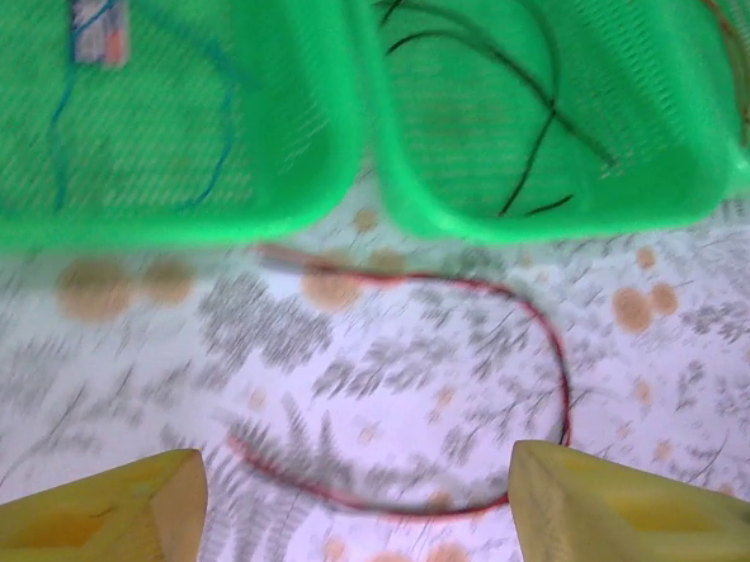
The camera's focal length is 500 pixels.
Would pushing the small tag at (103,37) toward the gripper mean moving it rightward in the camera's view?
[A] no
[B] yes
B
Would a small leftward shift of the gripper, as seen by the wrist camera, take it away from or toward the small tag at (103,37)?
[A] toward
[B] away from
A
